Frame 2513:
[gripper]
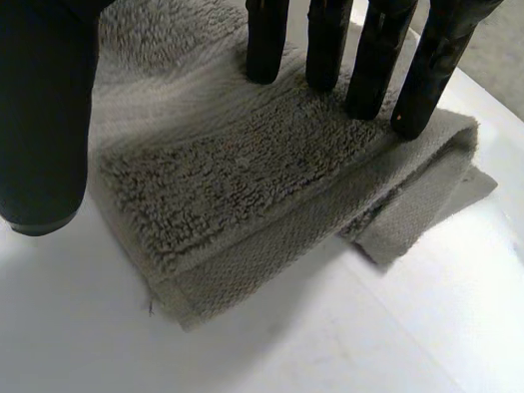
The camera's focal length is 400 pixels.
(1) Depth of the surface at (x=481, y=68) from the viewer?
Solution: The camera is 580 mm from the surface at (x=481, y=68).
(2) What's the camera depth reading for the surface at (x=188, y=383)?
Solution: 103 mm or so.
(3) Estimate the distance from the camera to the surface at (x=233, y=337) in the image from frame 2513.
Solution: 118 mm.
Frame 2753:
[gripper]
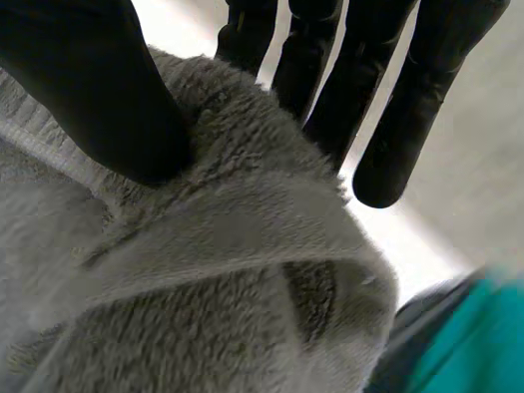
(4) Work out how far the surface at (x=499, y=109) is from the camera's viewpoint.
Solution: I'd estimate 516 mm.
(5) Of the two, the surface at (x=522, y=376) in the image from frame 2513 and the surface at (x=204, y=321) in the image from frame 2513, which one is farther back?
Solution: The more distant is the surface at (x=522, y=376) in the image from frame 2513.
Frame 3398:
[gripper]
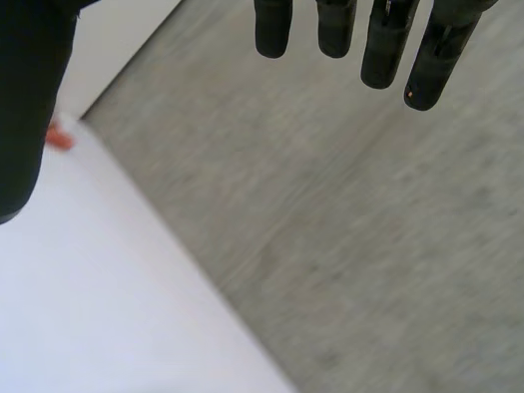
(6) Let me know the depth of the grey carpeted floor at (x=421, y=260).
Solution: Close to 573 mm.
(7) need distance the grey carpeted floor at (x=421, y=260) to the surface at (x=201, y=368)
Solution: Roughly 345 mm.
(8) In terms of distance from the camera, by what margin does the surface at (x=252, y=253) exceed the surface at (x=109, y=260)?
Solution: That's about 206 mm.
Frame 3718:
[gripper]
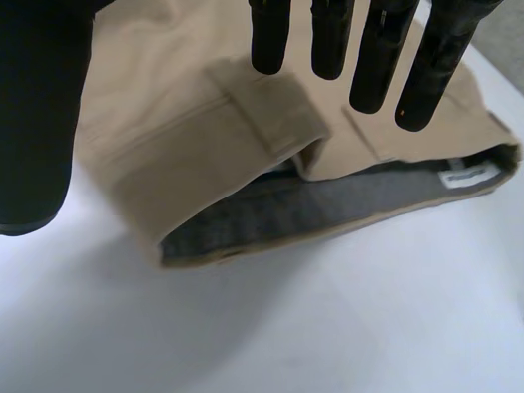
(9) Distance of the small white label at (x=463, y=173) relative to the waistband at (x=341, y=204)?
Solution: Best guess: 150 mm.
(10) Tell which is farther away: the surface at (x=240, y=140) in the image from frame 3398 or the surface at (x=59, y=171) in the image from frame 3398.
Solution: The more distant is the surface at (x=240, y=140) in the image from frame 3398.
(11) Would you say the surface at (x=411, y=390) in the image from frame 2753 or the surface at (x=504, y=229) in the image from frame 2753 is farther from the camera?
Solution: Farther: the surface at (x=504, y=229) in the image from frame 2753
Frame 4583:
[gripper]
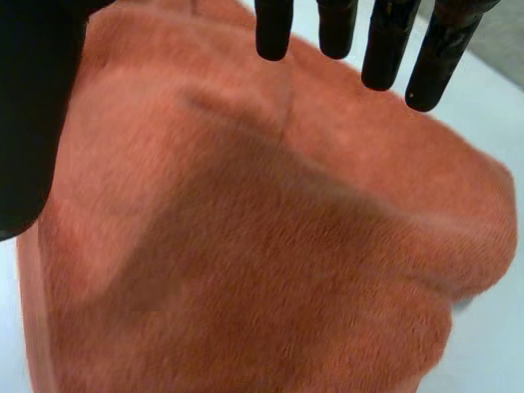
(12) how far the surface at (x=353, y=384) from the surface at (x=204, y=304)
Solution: My estimate is 81 mm.
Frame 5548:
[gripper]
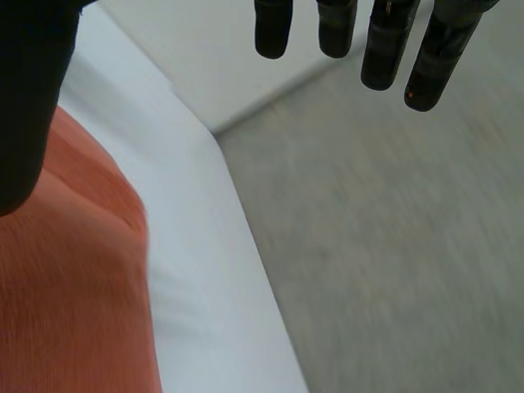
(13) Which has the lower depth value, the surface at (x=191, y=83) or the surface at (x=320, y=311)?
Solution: The closer one is the surface at (x=320, y=311).
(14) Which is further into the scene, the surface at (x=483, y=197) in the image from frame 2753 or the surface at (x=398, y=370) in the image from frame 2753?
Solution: I think the surface at (x=483, y=197) in the image from frame 2753.
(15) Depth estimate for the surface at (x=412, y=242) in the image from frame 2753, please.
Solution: Estimated at 543 mm.
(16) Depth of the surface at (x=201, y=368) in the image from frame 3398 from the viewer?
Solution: The camera is 433 mm from the surface at (x=201, y=368) in the image from frame 3398.
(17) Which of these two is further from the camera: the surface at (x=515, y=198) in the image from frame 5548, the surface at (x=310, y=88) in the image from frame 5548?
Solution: It's the surface at (x=310, y=88) in the image from frame 5548.
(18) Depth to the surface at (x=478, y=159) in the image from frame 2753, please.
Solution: About 544 mm from the camera.
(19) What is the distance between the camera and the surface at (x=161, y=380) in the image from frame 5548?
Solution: Maybe 270 mm.
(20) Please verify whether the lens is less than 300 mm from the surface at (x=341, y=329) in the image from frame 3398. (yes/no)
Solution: no
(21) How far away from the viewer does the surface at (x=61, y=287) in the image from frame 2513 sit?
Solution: About 104 mm from the camera.
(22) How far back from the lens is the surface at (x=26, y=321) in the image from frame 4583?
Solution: Somewhere near 167 mm.
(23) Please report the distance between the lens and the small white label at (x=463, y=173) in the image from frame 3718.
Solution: I'd say 334 mm.
